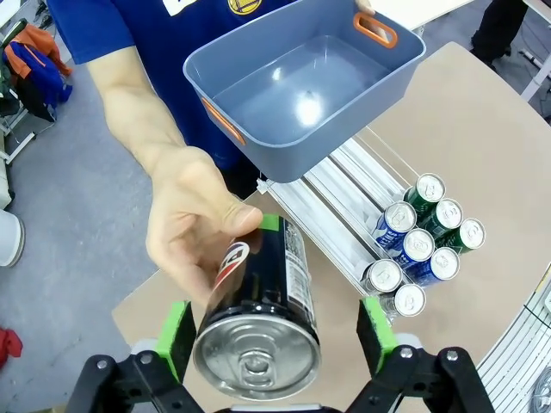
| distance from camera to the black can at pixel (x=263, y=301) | 118 mm |
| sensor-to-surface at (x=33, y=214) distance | 1722 mm |
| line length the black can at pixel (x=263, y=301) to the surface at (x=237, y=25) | 483 mm |
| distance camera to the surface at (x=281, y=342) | 114 mm |
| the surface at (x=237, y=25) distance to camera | 453 mm |
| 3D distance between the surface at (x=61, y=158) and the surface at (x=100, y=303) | 1124 mm |
